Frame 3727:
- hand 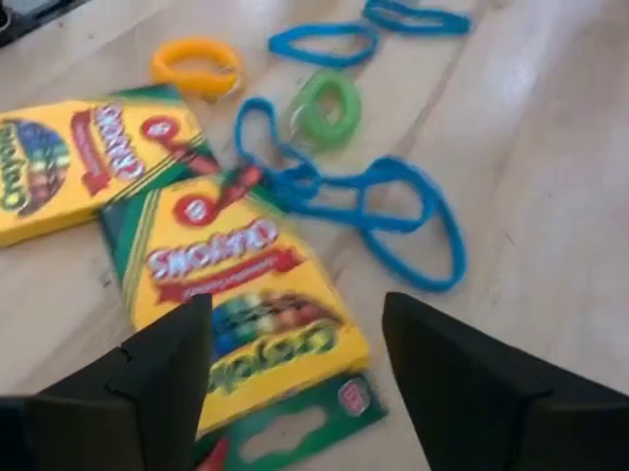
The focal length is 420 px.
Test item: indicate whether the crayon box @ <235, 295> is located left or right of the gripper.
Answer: left
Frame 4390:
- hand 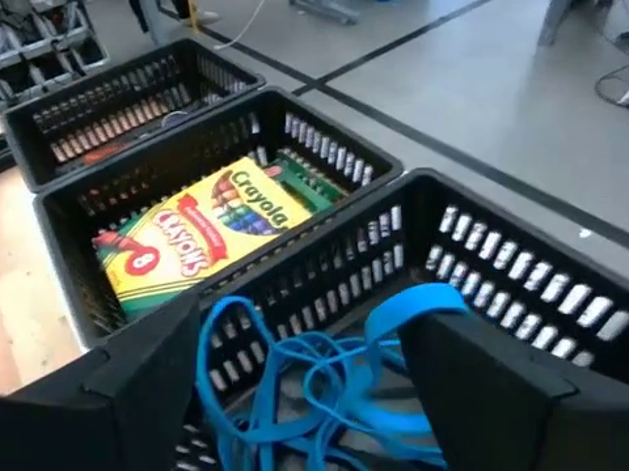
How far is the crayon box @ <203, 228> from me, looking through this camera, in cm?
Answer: 21.4
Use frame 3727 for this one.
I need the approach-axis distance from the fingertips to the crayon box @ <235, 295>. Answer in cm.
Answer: 4.0
